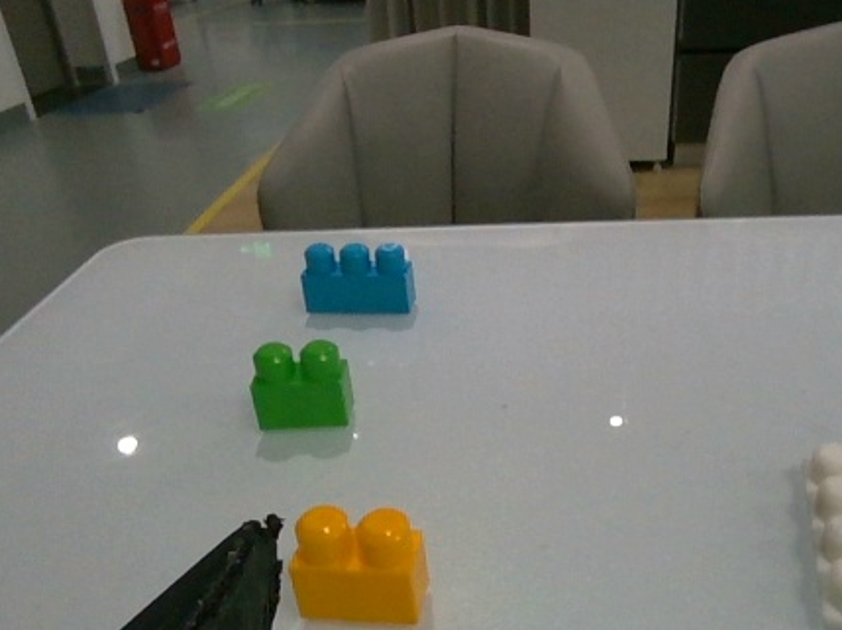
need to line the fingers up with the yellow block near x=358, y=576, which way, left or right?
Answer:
Left
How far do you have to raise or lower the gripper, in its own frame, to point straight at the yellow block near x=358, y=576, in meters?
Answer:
0.224 meters down
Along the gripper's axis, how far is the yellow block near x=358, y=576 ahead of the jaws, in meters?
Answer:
0.201 meters
